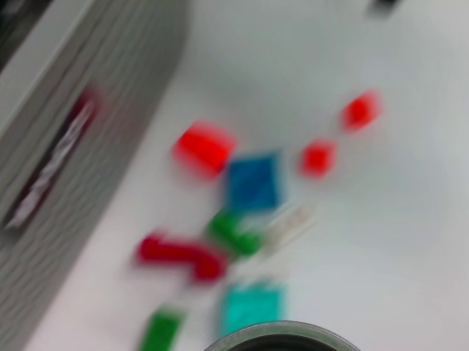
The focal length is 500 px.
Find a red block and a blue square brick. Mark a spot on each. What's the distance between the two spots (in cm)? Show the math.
Red block: pixel (319, 153), depth ≈ 31.8 cm
Blue square brick: pixel (252, 192), depth ≈ 29.6 cm
Gap across the image ≈ 4.7 cm
Depth gap = 31.8 − 29.6 = 2.2 cm
Total distance = √(gap across the image² + depth gap²) = √(4.7² + 2.2²) = 5.2 cm
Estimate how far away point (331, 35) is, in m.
0.36
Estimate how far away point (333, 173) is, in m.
0.32
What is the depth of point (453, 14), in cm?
38.0
